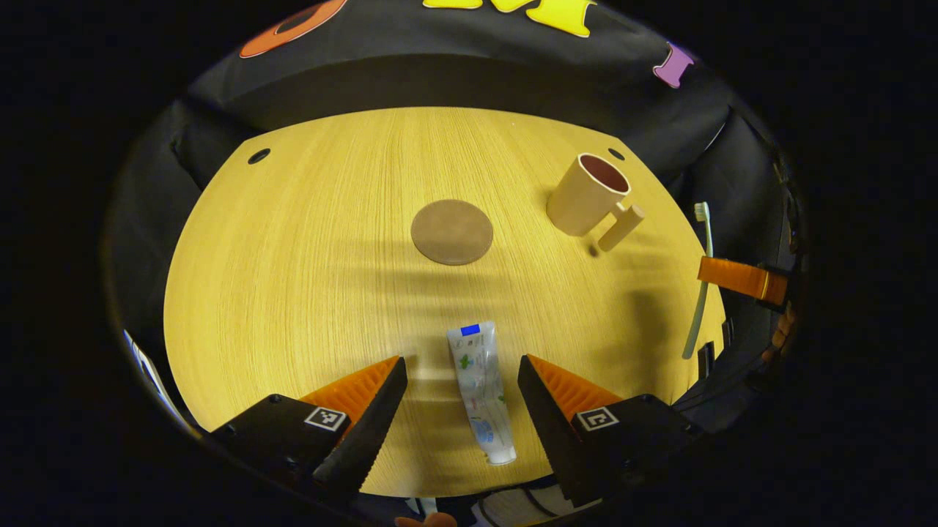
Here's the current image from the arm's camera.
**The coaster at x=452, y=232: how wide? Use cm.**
Just about 8.9cm.

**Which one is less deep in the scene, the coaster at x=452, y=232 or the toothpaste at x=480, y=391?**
The toothpaste, I think.

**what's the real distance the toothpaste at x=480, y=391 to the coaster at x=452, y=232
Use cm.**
That's roughly 17.9cm.

